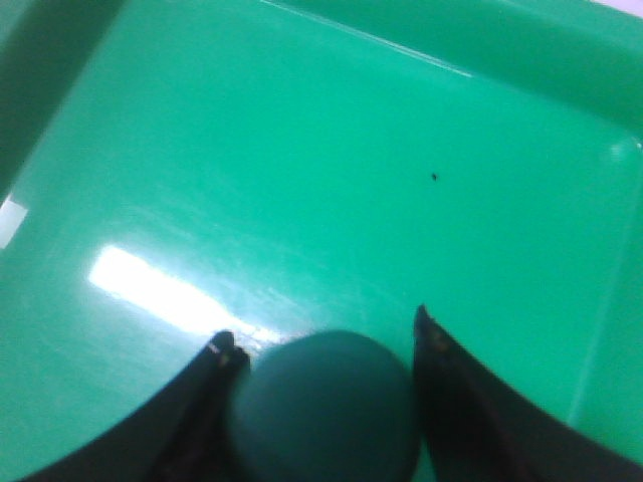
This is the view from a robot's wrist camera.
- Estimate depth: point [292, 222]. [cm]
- About 18.8 centimeters from the camera.
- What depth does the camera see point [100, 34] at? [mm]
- 205 millimeters.
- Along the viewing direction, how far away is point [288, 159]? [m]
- About 0.195 meters from the camera.
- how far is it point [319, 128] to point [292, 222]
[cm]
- Close to 4.1 centimeters.
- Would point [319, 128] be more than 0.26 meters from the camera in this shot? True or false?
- False.
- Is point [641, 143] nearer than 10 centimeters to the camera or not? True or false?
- False.
